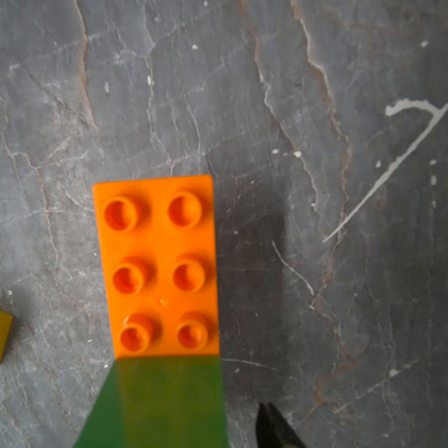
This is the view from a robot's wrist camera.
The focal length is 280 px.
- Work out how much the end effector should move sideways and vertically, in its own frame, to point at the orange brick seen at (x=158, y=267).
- 1.0cm to the left, then 4.9cm up
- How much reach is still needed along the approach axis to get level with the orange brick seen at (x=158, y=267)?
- 0.7cm
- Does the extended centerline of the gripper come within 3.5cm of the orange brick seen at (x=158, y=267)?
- No
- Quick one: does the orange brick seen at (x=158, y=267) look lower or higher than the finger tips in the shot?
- Higher
